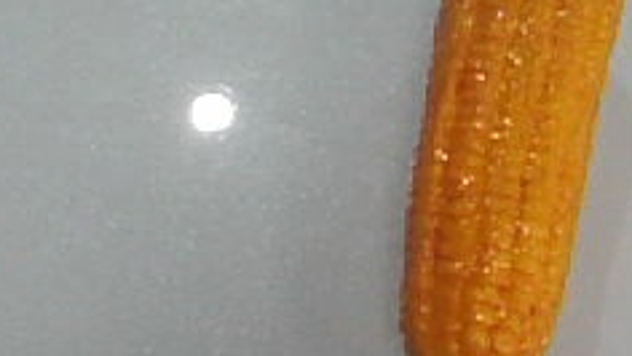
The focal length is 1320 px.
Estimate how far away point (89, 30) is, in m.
0.374
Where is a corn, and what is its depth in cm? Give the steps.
Position in the image: (531, 14)
Edge pixels: (419, 154), (584, 187)
Span in the image = sqrt((584 - 419)**2 + (187 - 154)**2) = 168 px
True span ~ 4.1 cm
Depth = focal length * true span / span in the image = 1320 * 4.1 / 168 = 32.2 cm
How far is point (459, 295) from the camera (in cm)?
30.3
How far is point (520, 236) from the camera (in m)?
0.306
